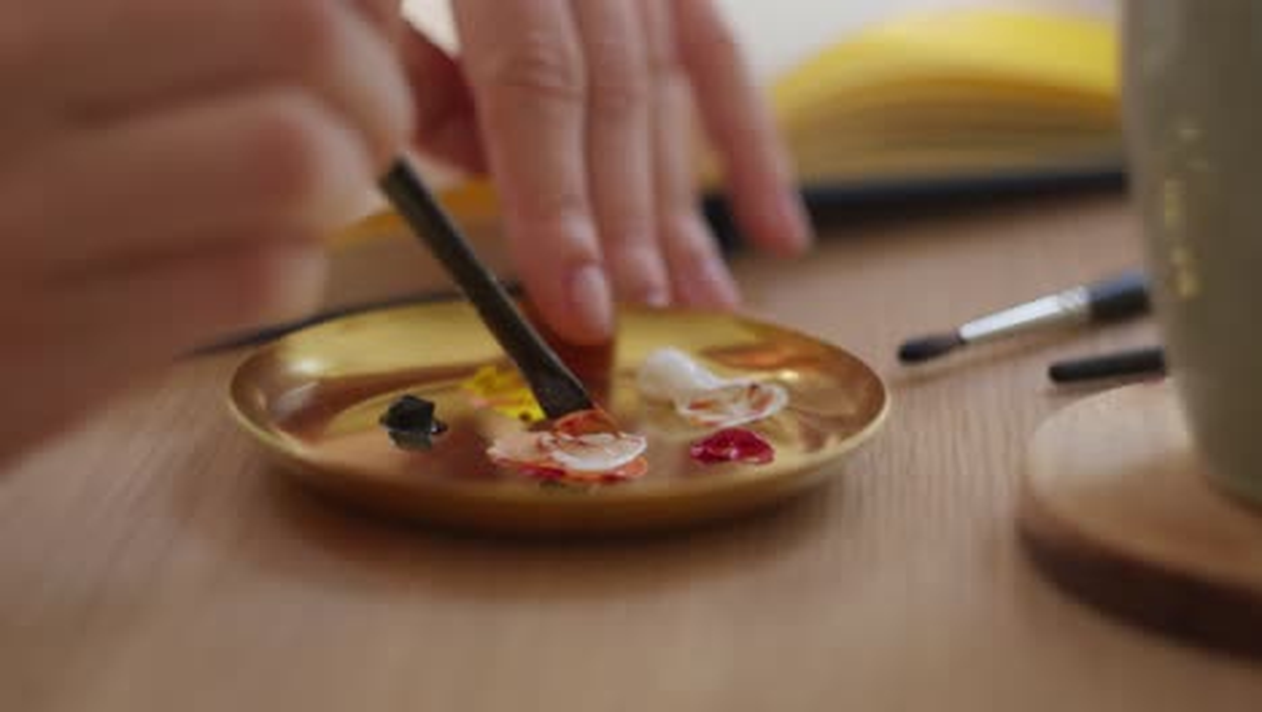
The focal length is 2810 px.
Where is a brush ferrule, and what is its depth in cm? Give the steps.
Pixel: (1031, 316)
Endpoints: (961, 335), (1088, 300)
Span in the image = sqrt((1088 - 961)^2 + (335 - 300)^2) = 132 px
Real span ≈ 2.8 cm
Distance from the camera = focal length * real span / span in the image = 2810 * 2.8 / 132 = 59.6 cm
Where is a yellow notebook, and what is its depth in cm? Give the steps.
Pixel: (872, 125)
Endpoints: (338, 260), (1115, 66)
Span in the image = sqrt((1115 - 338)^2 + (260 - 66)^2) = 801 px
Real span ≈ 20.6 cm
Distance from the camera = focal length * real span / span in the image = 2810 * 20.6 / 801 = 72.3 cm
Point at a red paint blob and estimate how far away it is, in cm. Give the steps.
Pixel: (734, 449)
Endpoints: (688, 449), (775, 449)
Span in the image = 775 - 688 = 87 px
Real span ≈ 1.5 cm
Distance from the camera = focal length * real span / span in the image = 2810 * 1.5 / 87 = 48.4 cm
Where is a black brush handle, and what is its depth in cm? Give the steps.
Pixel: (486, 295)
Endpoints: (389, 171), (575, 411)
Span in the image = sqrt((575 - 389)^2 + (411 - 171)^2) = 304 px
Real span ≈ 5.5 cm
Distance from the camera = focal length * real span / span in the image = 2810 * 5.5 / 304 = 50.8 cm
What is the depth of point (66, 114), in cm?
40.9
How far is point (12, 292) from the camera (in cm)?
41.4
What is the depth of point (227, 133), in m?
0.415
